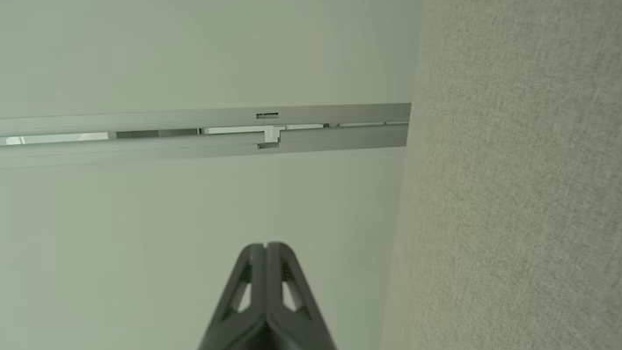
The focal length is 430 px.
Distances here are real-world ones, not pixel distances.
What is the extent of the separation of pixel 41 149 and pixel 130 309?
34.4cm

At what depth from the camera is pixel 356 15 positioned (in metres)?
0.648

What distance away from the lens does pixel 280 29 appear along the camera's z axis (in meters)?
0.641

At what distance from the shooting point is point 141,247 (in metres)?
0.746

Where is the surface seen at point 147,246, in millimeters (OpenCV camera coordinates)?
(-294, 129, 746)

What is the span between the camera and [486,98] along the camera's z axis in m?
0.247

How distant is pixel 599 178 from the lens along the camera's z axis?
168mm

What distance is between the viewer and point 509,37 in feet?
0.742

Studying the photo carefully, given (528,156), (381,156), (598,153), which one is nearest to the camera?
(598,153)

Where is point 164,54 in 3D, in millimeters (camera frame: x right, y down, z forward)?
(-214, -177, 631)

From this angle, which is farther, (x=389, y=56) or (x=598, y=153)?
(x=389, y=56)

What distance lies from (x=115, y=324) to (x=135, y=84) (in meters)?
0.477

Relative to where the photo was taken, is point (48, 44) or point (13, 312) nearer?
point (48, 44)

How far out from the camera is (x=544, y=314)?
0.195 m

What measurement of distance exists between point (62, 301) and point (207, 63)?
1.755 feet

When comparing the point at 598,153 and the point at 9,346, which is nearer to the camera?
the point at 598,153

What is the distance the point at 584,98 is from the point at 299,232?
623mm

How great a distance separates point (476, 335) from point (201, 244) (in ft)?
1.921

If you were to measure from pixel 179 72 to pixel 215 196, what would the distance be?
210 mm

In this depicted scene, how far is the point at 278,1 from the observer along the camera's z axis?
625 mm

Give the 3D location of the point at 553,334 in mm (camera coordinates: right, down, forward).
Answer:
(101, 67, 188)

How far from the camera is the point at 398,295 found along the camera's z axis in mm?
392

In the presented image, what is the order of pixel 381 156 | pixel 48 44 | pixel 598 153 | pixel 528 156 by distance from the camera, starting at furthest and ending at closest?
1. pixel 381 156
2. pixel 48 44
3. pixel 528 156
4. pixel 598 153
